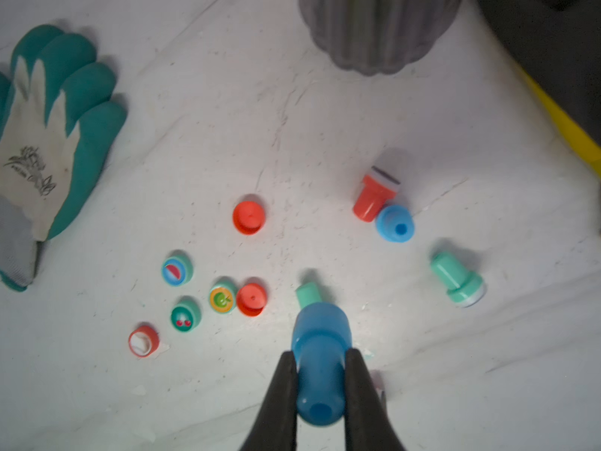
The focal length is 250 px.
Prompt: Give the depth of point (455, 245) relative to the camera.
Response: 19 centimeters

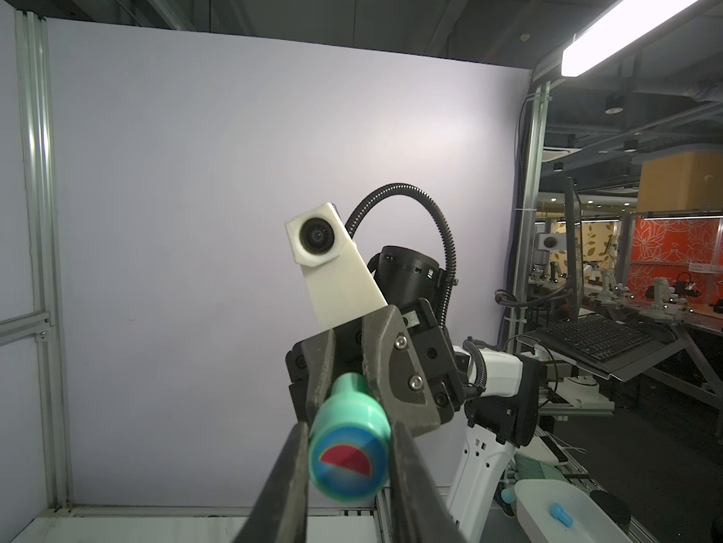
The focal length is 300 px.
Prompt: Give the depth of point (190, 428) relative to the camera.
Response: 70 centimeters

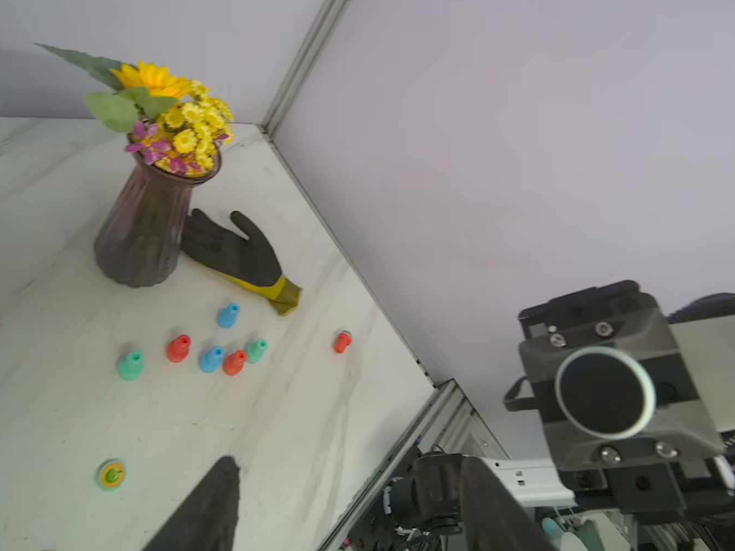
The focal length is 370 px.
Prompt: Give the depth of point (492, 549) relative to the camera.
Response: 8 centimeters

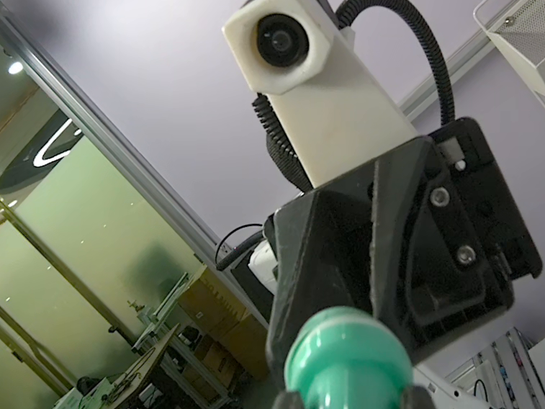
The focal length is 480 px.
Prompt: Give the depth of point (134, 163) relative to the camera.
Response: 82 centimeters

